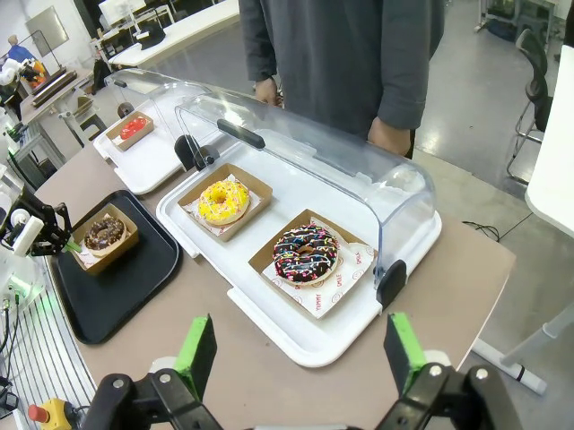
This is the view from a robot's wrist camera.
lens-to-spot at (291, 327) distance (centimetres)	42
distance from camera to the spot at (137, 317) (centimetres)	48
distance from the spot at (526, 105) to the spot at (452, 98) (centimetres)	60
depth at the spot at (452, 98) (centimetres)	200
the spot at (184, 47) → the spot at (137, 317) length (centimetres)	157
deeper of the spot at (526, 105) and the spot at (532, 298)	spot at (526, 105)
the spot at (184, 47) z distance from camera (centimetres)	154
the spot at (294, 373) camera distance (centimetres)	38
